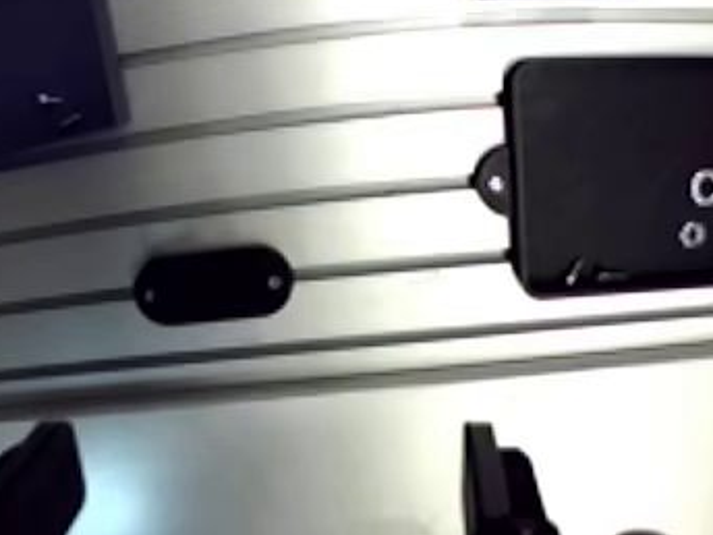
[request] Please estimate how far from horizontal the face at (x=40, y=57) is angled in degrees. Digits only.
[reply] 2
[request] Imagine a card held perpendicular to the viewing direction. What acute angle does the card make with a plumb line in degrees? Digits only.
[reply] 74
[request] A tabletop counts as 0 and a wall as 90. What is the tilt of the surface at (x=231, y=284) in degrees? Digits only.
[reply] 17
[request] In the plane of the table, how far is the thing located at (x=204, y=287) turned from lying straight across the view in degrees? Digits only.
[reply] 5
